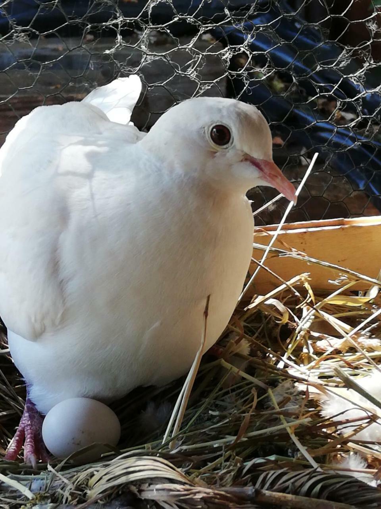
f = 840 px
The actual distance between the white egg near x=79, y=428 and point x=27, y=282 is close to 2.3 inches.
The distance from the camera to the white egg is 12.2 inches.
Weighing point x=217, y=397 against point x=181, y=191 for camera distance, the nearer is point x=181, y=191.
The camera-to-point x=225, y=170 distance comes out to 11.0 inches.
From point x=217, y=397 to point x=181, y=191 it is 4.0 inches.
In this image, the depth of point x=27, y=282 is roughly 11.6 inches.
